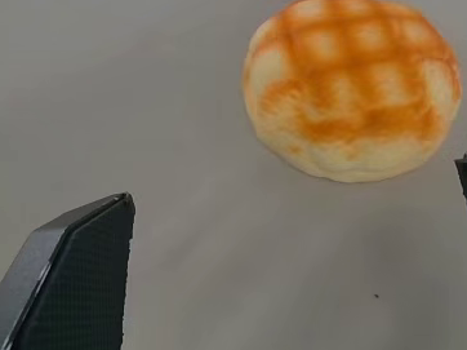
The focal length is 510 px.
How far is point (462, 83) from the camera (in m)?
0.238
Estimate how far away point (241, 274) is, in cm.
17.5
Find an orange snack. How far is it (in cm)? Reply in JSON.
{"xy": [352, 82], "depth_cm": 18.0}
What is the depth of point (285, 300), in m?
0.170
